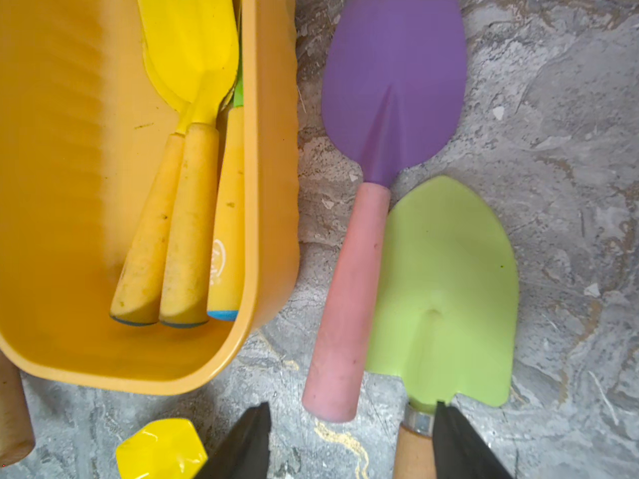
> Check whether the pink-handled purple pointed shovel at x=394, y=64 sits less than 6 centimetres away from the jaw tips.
No
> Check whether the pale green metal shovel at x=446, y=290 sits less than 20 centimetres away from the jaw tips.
Yes
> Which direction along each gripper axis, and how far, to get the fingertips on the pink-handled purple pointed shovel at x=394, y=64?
Right: 1.9 centimetres, up: 8.2 centimetres, forward: 12.5 centimetres
